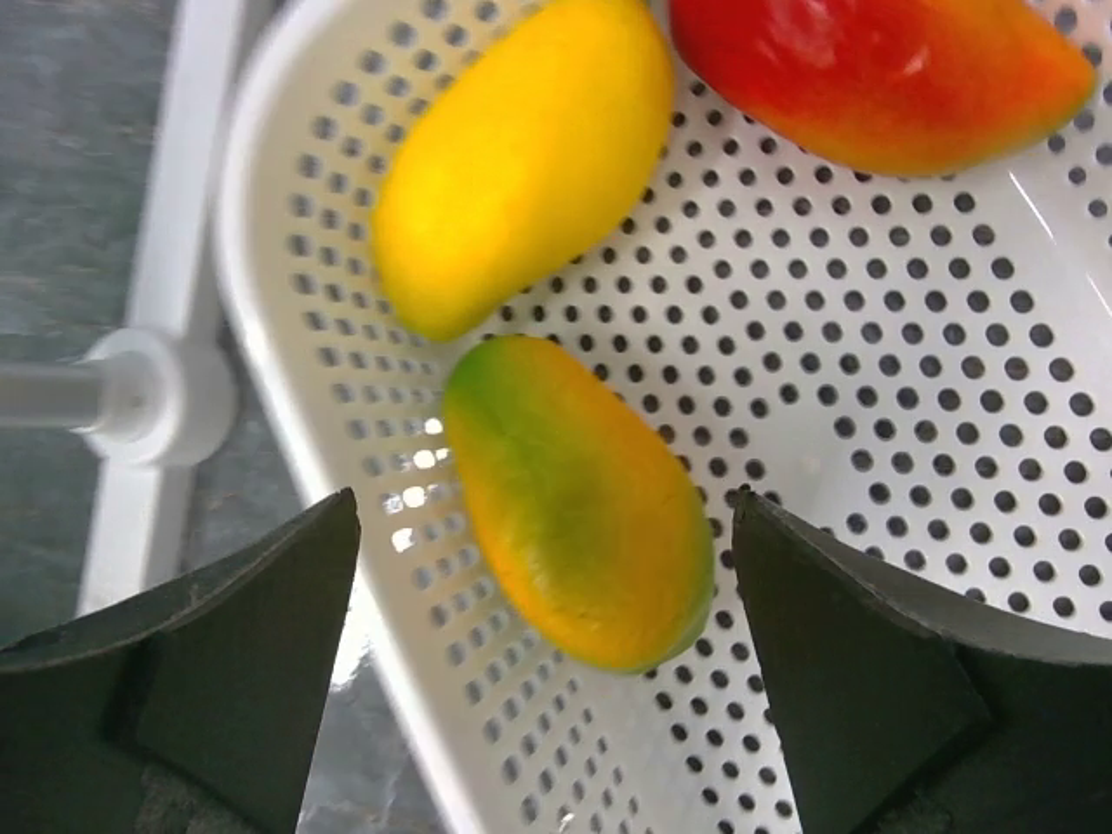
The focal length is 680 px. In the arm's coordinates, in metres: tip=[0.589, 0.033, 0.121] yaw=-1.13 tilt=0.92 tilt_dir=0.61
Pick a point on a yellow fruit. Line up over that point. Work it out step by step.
Yellow fruit: pixel (523, 157)
Where the gripper would land: (575, 499)
Error right in the picture ≈ -0.015 m
Error up in the picture ≈ 0.098 m
Picture right, in the arm's axes = (cos(yaw), sin(yaw)) = (cos(-1.13), sin(-1.13)) = (0.427, -0.904)
Picture up, in the arm's axes = (-sin(yaw), cos(yaw)) = (0.904, 0.427)
Move = error right × picture right + error up × picture up = -0.015 × (0.427, -0.904) + 0.098 × (0.904, 0.427) = (0.082, 0.055) m
New position = tip + move = (0.589, 0.033) + (0.082, 0.055) = (0.671, 0.088) m
Length of the move = √(0.082² + 0.055²) = 0.099 m
Lined up before moving (within 0.02 m)? 0.099 ≥ 0.02, so no
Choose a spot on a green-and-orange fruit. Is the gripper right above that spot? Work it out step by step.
Green-and-orange fruit: pixel (582, 504)
Where the gripper would land: (575, 499)
Error right in the picture ≈ 0.001 m
Error up in the picture ≈ -0.002 m
Picture right, in the arm's axes = (cos(yaw), sin(yaw)) = (cos(-1.13), sin(-1.13)) = (0.427, -0.904)
Picture up, in the arm's axes = (-sin(yaw), cos(yaw)) = (0.904, 0.427)
Move = error right × picture right + error up × picture up = 0.001 × (0.427, -0.904) + (-0.002) × (0.904, 0.427) = (-0.001, -0.002) m
New position = tip + move = (0.589, 0.033) + (-0.001, -0.002) = (0.588, 0.031) m
Length of the move = √((-0.001)² + (-0.002)²) = 0.002 m
Lined up (within 0.02 m)? 0.002 < 0.02, so yes
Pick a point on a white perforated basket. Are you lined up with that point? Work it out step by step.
White perforated basket: pixel (904, 400)
Where the gripper would land: (575, 499)
Error right in the picture ≈ 0.099 m
Error up in the picture ≈ 0.027 m
Picture right, in the arm's axes = (cos(yaw), sin(yaw)) = (cos(-1.13), sin(-1.13)) = (0.427, -0.904)
Picture up, in the arm's axes = (-sin(yaw), cos(yaw)) = (0.904, 0.427)
Move = error right × picture right + error up × picture up = 0.099 × (0.427, -0.904) + 0.027 × (0.904, 0.427) = (0.067, -0.078) m
New position = tip + move = (0.589, 0.033) + (0.067, -0.078) = (0.656, -0.045) m
Length of the move = √(0.067² + (-0.078)²) = 0.103 m
Lined up (within 0.02 m)? 0.103 ≥ 0.02, so no
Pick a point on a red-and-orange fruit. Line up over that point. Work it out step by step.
Red-and-orange fruit: pixel (878, 72)
Where the gripper would land: (575, 499)
Error right in the picture ≈ 0.081 m
Error up in the picture ≈ 0.110 m
Picture right, in the arm's axes = (cos(yaw), sin(yaw)) = (cos(-1.13), sin(-1.13)) = (0.427, -0.904)
Picture up, in the arm's axes = (-sin(yaw), cos(yaw)) = (0.904, 0.427)
Move = error right × picture right + error up × picture up = 0.081 × (0.427, -0.904) + 0.110 × (0.904, 0.427) = (0.134, -0.026) m
New position = tip + move = (0.589, 0.033) + (0.134, -0.026) = (0.723, 0.007) m
Length of the move = √(0.134² + (-0.026)²) = 0.136 m
Lined up before moving (within 0.02 m)? 0.136 ≥ 0.02, so no
